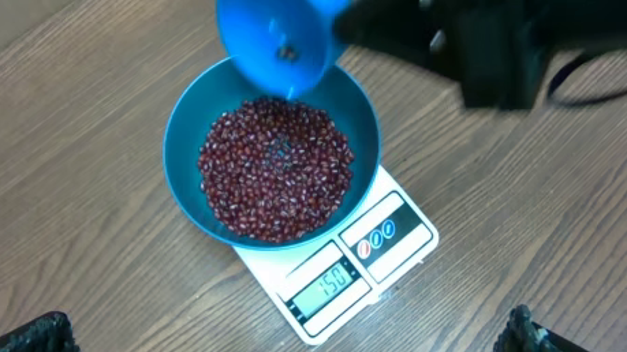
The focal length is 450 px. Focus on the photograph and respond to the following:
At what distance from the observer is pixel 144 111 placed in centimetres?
46.7

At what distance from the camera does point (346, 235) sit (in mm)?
396

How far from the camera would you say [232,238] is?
0.346 metres

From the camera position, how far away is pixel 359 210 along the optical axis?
40.2 centimetres

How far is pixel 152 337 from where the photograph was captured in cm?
39.0

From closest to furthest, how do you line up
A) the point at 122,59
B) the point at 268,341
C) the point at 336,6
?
the point at 336,6
the point at 268,341
the point at 122,59

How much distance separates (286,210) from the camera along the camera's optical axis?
0.370 meters

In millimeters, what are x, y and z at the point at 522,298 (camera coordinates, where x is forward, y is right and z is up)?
(396, 184, -108)

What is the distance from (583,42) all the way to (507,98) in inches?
1.36

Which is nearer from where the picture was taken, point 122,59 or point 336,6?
point 336,6

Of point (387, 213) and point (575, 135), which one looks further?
point (575, 135)

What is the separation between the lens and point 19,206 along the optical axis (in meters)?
0.434

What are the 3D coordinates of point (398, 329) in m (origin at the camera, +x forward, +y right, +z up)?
(0.390, 0.074, -0.134)

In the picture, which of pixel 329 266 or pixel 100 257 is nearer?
pixel 329 266

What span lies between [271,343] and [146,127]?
25.2 centimetres

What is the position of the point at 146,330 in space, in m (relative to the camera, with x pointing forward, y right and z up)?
(0.392, -0.151, -0.140)

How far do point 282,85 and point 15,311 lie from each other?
1.098 ft

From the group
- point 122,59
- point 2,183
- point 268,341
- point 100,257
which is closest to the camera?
point 268,341

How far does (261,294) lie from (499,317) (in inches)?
8.26

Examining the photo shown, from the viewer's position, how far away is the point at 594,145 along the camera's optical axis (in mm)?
442

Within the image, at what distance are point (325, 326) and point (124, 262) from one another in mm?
199

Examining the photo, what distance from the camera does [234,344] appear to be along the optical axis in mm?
387
